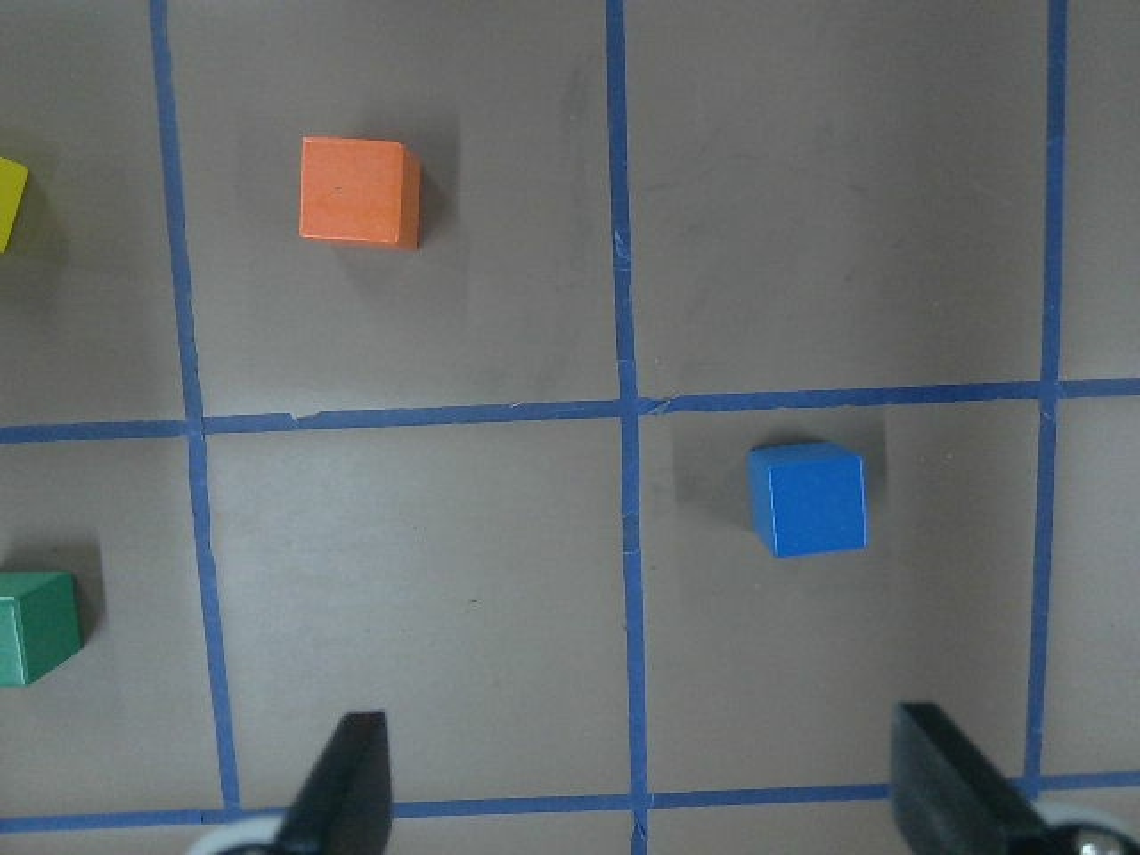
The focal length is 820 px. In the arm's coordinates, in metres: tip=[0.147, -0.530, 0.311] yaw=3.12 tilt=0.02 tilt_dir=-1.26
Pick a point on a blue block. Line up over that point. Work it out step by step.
Blue block: pixel (809, 499)
Spot straight below the gripper: (601, 489)
Gap right in the picture ≈ 0.106 m
Gap up in the picture ≈ 0.000 m
Picture right, in the arm's axes = (cos(yaw), sin(yaw)) = (cos(3.12), sin(3.12)) = (-1.000, 0.022)
Picture up, in the arm's axes = (-sin(yaw), cos(yaw)) = (-0.022, -1.000)
Move = gap right · picture right + gap up · picture up = 0.106 · (-1.000, 0.022) + 0.000 · (-0.022, -1.000) = (-0.106, 0.002) m
New position = tip + move = (0.147, -0.530) + (-0.106, 0.002) = (0.041, -0.528) m
Length of the move = √((-0.106)² + 0.002²) = 0.106 m
Lined up already (within 0.02 m)? 0.106 ≥ 0.02, so no
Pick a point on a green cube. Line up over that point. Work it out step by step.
Green cube: pixel (38, 601)
Spot straight below the gripper: (601, 489)
Gap right in the picture ≈ -0.309 m
Gap up in the picture ≈ -0.052 m
Picture right, in the arm's axes = (cos(yaw), sin(yaw)) = (cos(3.12), sin(3.12)) = (-1.000, 0.022)
Picture up, in the arm's axes = (-sin(yaw), cos(yaw)) = (-0.022, -1.000)
Move = gap right · picture right + gap up · picture up = -0.309 · (-1.000, 0.022) + (-0.052) · (-0.022, -1.000) = (0.310, 0.045) m
New position = tip + move = (0.147, -0.530) + (0.310, 0.045) = (0.457, -0.485) m
Length of the move = √(0.310² + 0.045²) = 0.313 m
Lined up already (within 0.02 m)? 0.313 ≥ 0.02, so no
